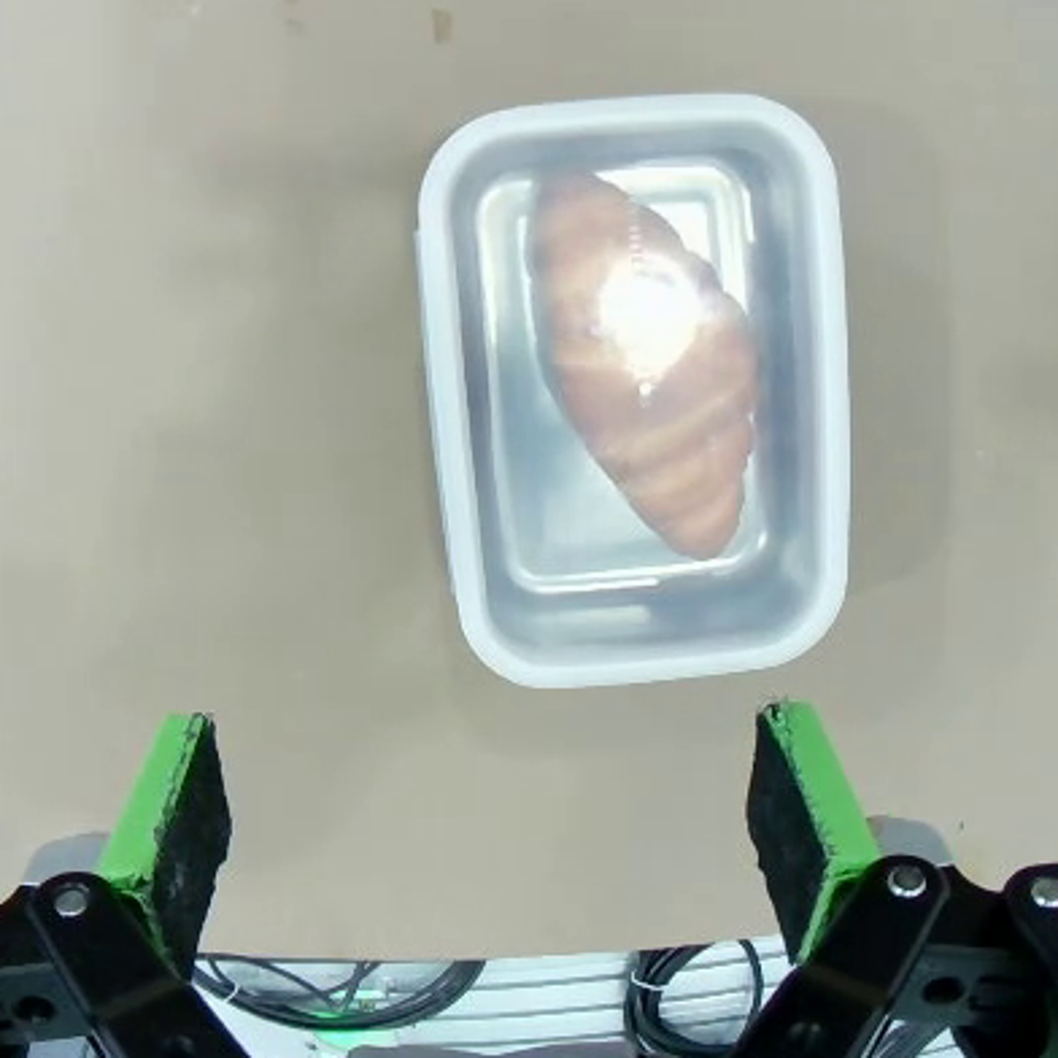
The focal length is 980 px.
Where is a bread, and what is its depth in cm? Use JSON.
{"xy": [651, 354], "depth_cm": 31.5}
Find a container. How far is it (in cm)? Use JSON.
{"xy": [573, 597], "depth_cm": 38.6}
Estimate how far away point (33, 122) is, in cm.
35.2
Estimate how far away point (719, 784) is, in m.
0.403
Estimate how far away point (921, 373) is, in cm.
35.7
